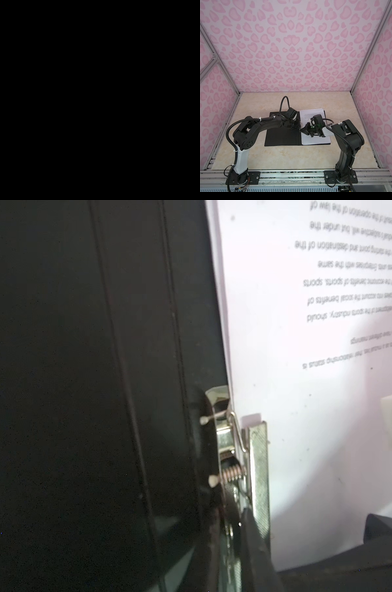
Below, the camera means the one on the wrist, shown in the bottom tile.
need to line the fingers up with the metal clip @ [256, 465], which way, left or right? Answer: right
